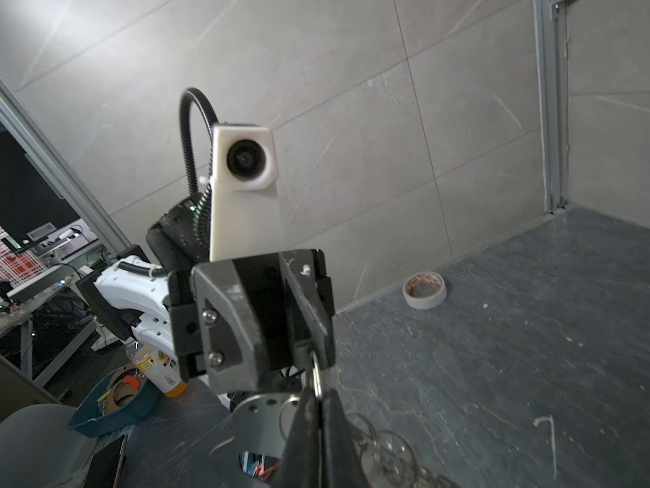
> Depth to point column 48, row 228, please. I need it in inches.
27.0 in
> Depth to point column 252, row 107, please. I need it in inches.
22.6 in
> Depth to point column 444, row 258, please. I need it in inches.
30.0 in
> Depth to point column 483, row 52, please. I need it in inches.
23.0 in
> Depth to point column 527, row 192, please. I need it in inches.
28.2 in
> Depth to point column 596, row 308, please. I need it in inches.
17.5 in
